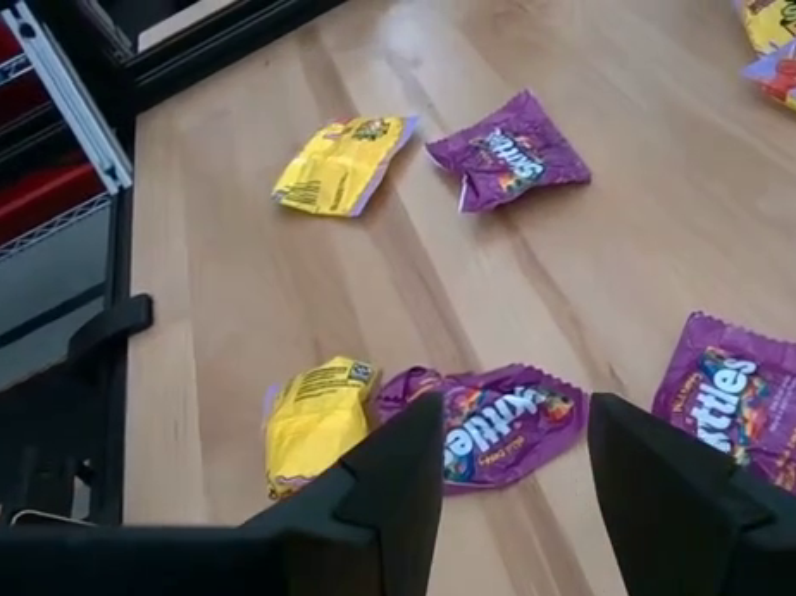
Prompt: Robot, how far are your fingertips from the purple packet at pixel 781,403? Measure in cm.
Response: ~12.8 centimetres

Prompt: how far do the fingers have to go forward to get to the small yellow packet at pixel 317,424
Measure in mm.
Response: ~95 millimetres

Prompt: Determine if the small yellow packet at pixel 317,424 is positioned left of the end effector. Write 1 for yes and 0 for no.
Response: 1

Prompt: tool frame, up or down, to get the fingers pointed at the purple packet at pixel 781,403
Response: down

